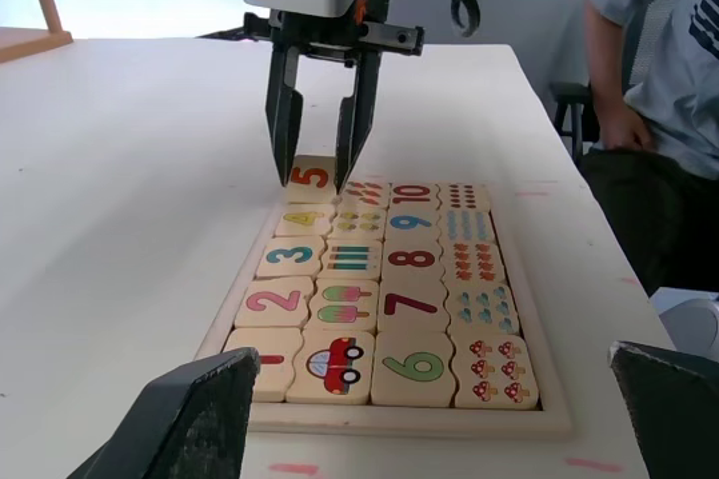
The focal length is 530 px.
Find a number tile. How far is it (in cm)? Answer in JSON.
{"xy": [411, 375], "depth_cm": 18.3}
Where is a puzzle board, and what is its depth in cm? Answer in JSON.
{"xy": [379, 304], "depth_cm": 21.5}
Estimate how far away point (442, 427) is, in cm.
16.6
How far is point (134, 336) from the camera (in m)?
0.203
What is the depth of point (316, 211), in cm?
28.9
